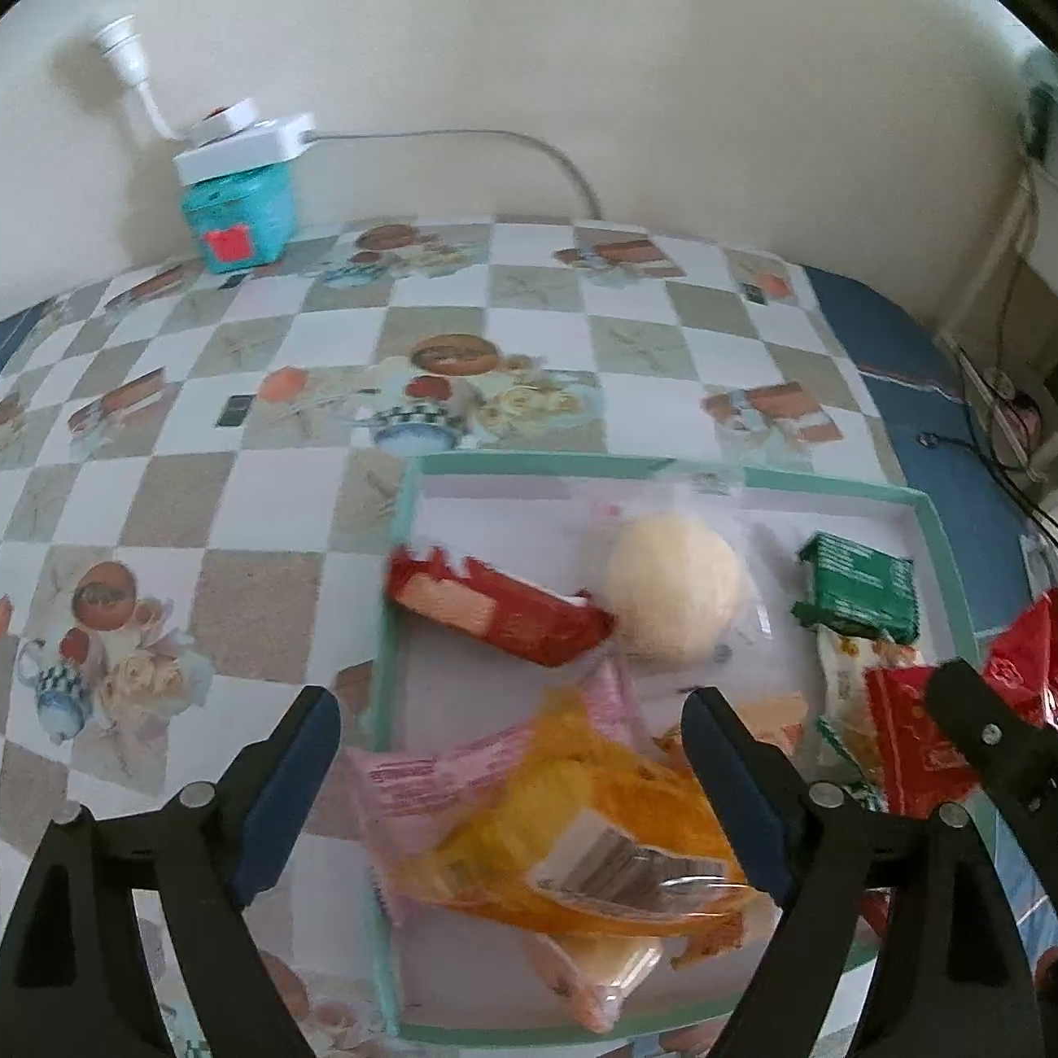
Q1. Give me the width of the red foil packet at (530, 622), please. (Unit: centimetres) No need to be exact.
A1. 2 centimetres

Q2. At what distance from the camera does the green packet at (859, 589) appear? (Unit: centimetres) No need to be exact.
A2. 19 centimetres

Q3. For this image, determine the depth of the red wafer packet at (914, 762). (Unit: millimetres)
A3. 109 millimetres

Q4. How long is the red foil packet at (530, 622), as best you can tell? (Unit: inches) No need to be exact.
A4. 3 inches

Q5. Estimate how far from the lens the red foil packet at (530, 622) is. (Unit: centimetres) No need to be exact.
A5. 16 centimetres

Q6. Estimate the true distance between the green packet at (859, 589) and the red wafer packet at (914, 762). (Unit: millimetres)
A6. 100 millimetres

